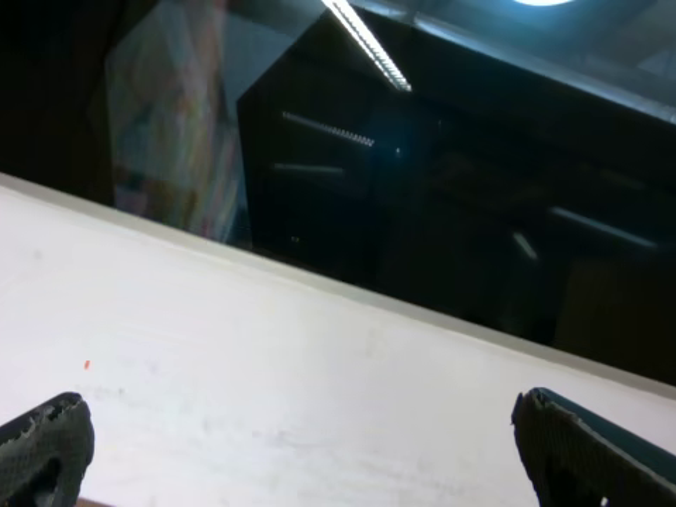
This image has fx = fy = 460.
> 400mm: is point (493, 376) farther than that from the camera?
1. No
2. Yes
2
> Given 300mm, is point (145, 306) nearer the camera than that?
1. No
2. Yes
1
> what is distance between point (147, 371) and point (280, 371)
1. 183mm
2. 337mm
1
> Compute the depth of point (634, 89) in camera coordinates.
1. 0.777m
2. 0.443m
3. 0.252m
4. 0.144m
1
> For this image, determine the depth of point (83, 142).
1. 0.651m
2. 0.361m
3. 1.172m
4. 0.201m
1
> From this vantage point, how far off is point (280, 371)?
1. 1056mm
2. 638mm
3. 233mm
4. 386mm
2
